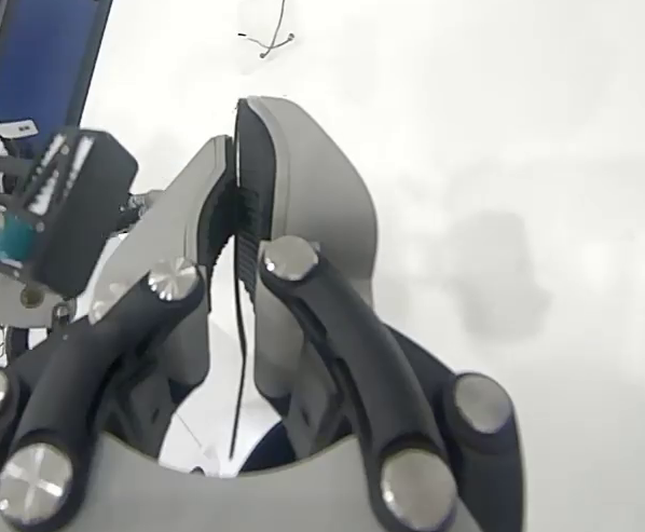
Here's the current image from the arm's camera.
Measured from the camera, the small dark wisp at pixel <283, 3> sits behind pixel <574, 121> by 6.7 inches.
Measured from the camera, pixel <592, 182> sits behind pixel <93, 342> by 8.8 inches.
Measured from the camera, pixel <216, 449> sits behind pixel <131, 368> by 15.3 inches.
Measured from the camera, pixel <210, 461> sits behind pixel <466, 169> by 4.7 inches.
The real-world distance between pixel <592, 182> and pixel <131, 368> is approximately 11.2 inches.
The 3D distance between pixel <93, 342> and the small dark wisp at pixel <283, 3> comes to 18.8 inches.
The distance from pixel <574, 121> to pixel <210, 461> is 14.5 inches.
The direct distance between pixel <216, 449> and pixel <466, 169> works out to 11.9 inches.
